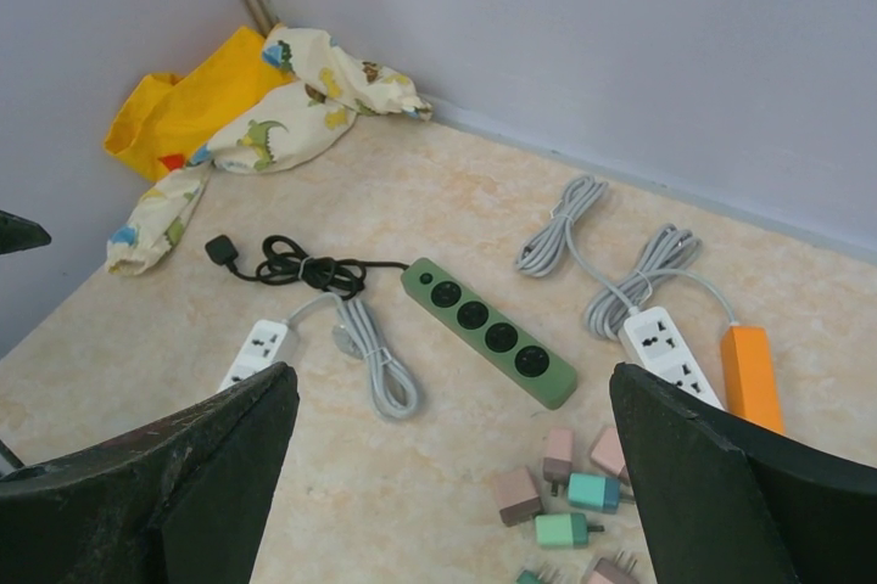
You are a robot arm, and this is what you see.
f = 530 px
Prompt: Is the green plug @ [563, 529] on the left or right of the gripper as seen in the photo? Answer in a sentence.
Response: The answer is right.

Prompt: sideways move needed to align with the green power strip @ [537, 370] (meters)? Tell me briefly.
Response: Estimate: 0.075 m right.

